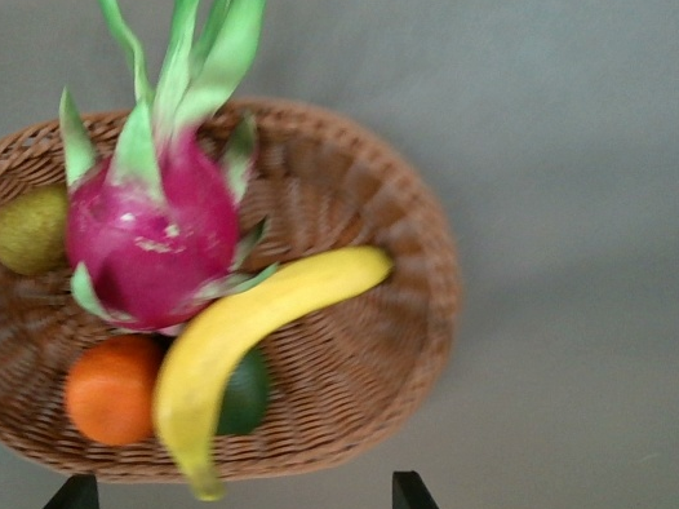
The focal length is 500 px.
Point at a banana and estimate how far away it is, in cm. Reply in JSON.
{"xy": [240, 327], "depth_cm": 28.6}
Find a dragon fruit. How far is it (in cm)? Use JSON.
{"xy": [154, 226], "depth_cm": 24.0}
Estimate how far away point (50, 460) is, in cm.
34.6
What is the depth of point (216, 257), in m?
0.269
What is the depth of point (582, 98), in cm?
33.6
